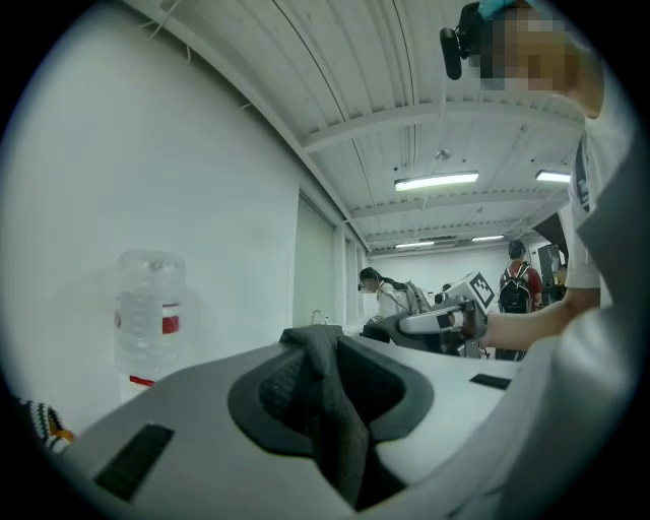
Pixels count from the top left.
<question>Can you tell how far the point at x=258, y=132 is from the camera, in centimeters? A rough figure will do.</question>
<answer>110 cm or so.</answer>
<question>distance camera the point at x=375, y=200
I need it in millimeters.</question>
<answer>Roughly 2745 mm.</answer>
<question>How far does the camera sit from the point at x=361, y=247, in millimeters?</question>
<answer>Roughly 4578 mm from the viewpoint.</answer>
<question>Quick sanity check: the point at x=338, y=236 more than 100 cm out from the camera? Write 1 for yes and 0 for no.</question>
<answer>1</answer>
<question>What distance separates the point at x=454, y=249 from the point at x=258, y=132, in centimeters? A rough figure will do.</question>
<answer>Somewhere around 574 cm.</answer>
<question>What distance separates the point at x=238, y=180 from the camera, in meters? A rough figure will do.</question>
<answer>It's about 0.94 m away.</answer>
